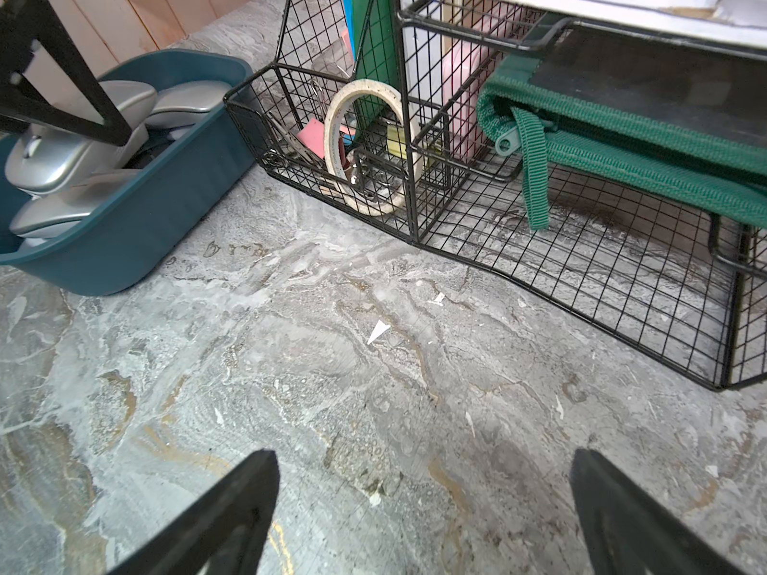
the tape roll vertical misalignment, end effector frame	10 centimetres up
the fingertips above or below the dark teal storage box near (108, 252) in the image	below
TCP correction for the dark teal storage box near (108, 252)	23 centimetres left, 0 centimetres up
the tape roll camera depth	24 centimetres
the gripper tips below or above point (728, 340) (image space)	below
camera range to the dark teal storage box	23 centimetres
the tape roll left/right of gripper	left
